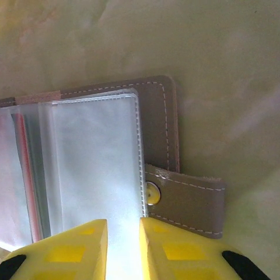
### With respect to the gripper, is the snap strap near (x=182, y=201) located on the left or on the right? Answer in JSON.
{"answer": "right"}

